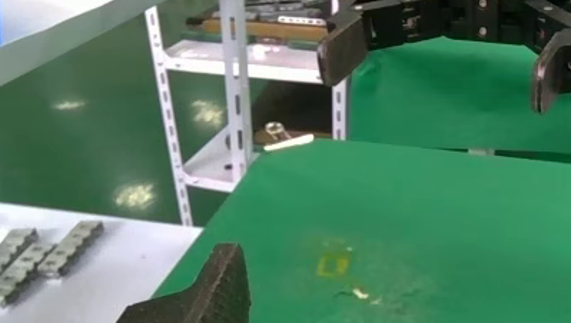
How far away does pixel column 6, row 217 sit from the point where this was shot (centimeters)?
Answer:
Depth: 97.1 centimeters.
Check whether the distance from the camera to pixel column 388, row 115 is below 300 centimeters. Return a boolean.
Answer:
True
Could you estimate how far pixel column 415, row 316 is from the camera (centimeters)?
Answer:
Looks like 57.6 centimeters.
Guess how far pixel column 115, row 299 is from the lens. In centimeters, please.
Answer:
Depth: 79.4 centimeters.
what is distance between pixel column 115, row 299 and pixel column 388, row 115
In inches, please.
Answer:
I get 31.8 inches.
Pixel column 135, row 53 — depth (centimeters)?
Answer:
Maybe 381.0 centimeters.
